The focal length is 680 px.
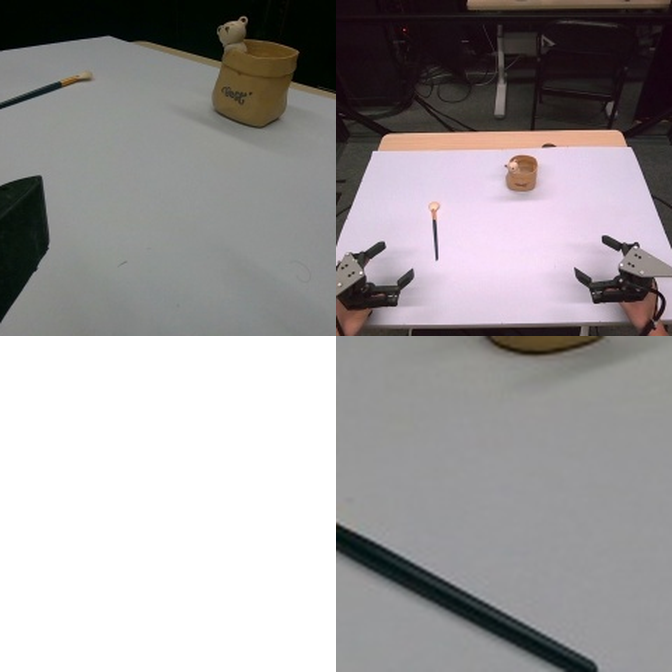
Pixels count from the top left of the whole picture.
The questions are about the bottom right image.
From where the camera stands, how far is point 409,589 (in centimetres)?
21.9

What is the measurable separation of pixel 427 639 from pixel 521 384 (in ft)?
0.684

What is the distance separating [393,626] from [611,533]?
0.297ft

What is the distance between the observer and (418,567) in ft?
0.726

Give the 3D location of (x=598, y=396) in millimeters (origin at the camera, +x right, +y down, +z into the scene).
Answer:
(50, -57, 363)

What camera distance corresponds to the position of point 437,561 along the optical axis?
0.762 feet

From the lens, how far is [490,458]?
0.300 metres

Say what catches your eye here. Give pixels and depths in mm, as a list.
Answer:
- brush (418,577): 217 mm

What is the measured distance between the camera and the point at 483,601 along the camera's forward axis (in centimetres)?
20.8

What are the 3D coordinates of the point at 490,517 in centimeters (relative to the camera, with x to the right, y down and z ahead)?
(-0.6, 0.5, 25.8)

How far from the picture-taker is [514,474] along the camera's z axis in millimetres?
287

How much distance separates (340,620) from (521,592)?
0.190 ft

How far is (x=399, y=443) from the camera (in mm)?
311

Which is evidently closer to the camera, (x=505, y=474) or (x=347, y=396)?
(x=505, y=474)

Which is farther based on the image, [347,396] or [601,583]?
[347,396]

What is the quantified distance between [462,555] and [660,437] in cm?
13.2

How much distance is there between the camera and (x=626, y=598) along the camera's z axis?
0.716ft
